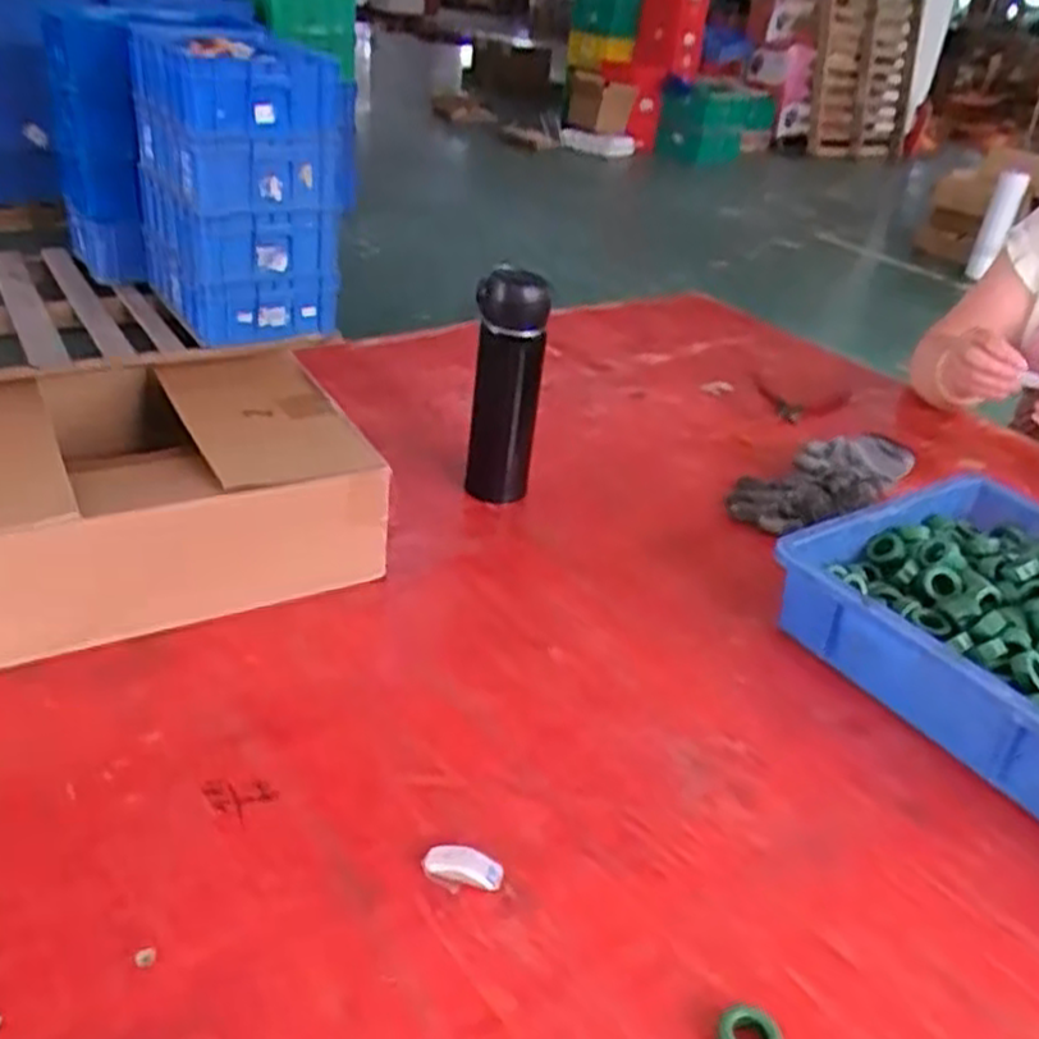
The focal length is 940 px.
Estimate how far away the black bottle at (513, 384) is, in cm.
88.3
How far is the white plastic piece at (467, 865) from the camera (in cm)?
54.0
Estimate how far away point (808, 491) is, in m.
0.971
